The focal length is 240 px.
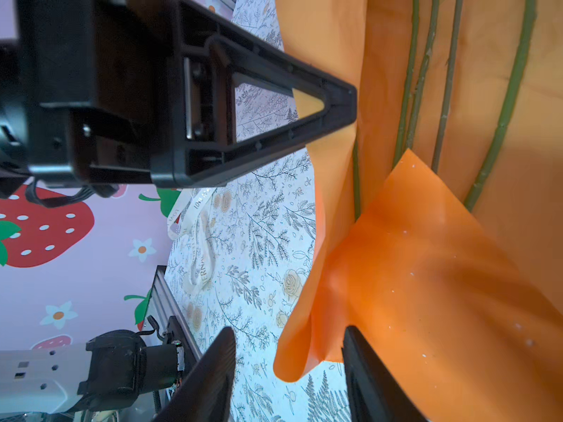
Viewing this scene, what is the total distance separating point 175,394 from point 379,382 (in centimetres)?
5.5

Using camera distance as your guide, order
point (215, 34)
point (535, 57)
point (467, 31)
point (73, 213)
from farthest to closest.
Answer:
point (73, 213)
point (467, 31)
point (535, 57)
point (215, 34)

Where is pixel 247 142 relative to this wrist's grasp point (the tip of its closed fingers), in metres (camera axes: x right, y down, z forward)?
(-0.016, -0.075, 0.002)

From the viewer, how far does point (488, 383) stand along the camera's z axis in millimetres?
123

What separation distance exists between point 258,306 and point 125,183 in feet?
0.803

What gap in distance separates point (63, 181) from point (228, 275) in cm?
32.3

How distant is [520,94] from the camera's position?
138mm

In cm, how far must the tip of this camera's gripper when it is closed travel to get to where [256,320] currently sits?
22.3

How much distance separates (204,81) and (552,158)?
7.18 inches

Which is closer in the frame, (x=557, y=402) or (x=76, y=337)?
(x=557, y=402)

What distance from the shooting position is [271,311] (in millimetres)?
282

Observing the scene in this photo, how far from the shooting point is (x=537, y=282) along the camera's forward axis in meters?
0.120

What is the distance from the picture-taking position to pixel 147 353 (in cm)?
40.0

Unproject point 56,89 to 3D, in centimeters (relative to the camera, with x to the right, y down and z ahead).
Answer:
(-6.2, -3.2, 6.7)

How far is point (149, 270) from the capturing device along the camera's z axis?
0.675m

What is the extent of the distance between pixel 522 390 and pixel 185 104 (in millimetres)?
199

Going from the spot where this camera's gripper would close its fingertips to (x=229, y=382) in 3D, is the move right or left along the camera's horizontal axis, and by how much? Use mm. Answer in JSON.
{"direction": "left", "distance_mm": 21}

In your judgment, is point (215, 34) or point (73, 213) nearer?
point (215, 34)

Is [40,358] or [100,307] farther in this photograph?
[100,307]

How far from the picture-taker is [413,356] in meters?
0.151

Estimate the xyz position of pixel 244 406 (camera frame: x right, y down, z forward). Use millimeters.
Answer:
(-43, 218, 289)

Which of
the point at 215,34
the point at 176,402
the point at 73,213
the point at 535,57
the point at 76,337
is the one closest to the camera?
the point at 176,402

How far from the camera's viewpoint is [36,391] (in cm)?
28.7

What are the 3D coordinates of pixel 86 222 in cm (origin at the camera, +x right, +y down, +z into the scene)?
(-45.9, 2.4, 57.6)

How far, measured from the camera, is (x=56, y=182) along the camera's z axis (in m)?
0.072

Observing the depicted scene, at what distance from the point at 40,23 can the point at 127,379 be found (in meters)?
0.430

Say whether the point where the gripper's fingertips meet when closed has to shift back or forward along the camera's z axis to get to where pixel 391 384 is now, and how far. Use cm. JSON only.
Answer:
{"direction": "back", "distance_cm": 3.1}
